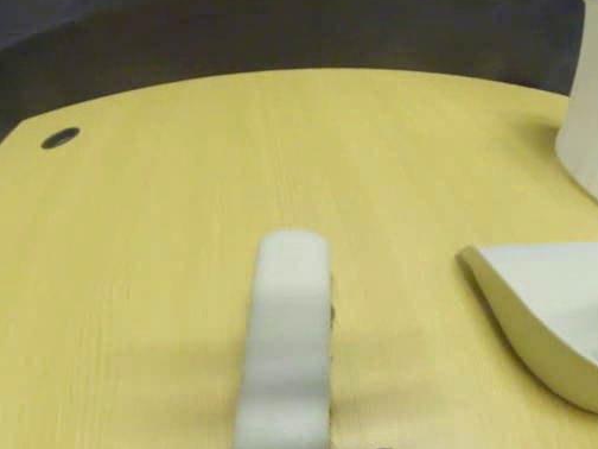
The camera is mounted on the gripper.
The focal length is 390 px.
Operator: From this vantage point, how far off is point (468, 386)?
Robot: Around 184 millimetres.
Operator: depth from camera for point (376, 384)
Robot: Around 188 millimetres.
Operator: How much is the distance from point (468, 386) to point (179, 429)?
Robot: Around 166 millimetres.
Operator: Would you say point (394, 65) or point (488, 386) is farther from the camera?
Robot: Point (394, 65).
